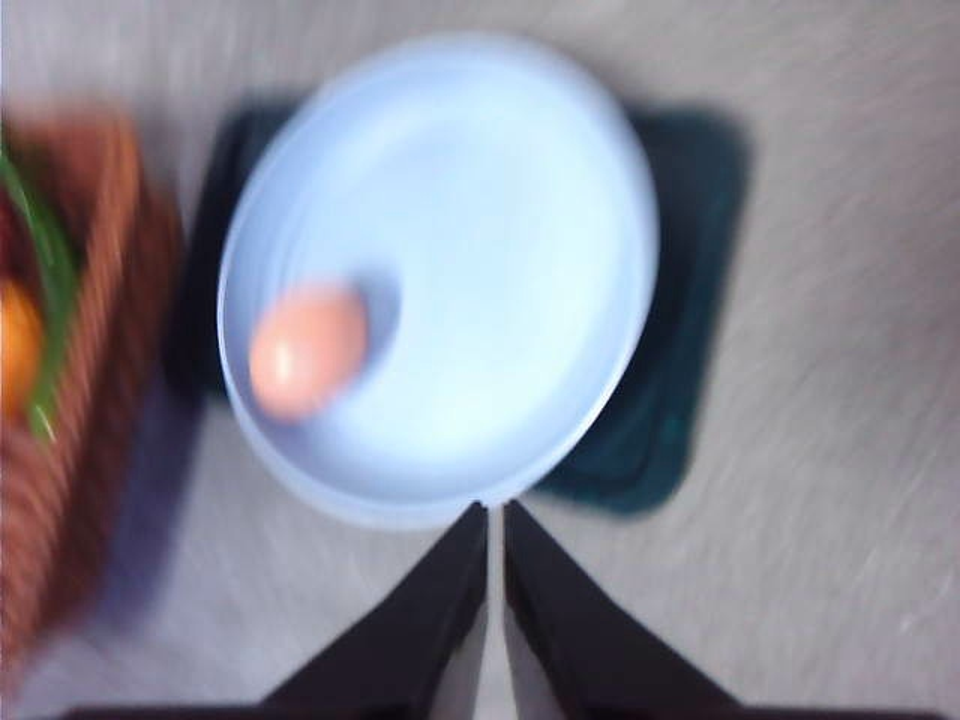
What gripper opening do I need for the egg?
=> 4.7 centimeters
